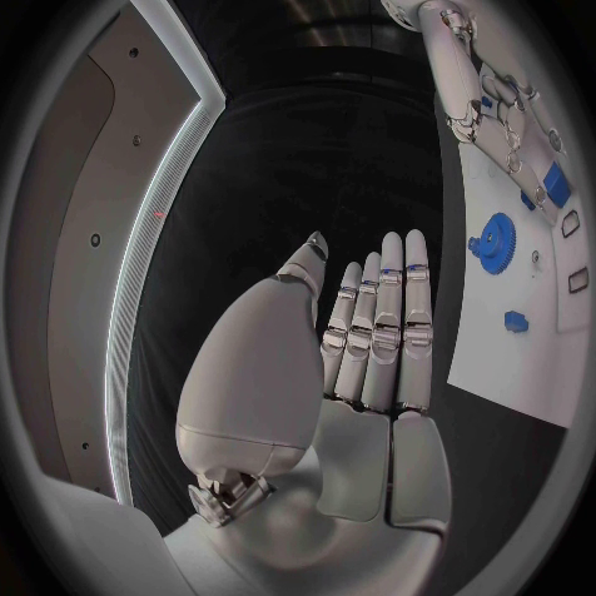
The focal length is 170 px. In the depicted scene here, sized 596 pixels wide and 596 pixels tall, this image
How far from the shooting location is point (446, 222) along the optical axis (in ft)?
0.870

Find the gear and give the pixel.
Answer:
(495,234)

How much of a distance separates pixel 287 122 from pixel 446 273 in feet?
3.283

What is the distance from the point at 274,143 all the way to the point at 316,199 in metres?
0.422

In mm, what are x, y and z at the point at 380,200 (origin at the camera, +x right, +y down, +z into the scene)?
(312, -297, 567)

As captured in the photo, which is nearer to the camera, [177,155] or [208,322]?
[208,322]

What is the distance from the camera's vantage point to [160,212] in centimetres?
95.5

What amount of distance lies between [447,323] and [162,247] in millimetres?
1414

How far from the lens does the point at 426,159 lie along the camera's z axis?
529 millimetres

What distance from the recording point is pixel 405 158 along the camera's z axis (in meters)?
0.550

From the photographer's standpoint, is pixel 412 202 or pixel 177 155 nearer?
pixel 412 202

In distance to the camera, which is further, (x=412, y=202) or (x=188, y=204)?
(x=188, y=204)

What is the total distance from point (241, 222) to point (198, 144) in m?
0.936

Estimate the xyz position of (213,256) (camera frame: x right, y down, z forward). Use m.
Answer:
(-0.403, -0.160, 0.747)

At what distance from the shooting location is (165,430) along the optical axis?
66.8 cm

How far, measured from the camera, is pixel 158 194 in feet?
2.984

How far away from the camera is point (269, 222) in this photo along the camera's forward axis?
26.92 inches

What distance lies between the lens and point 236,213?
0.750 metres
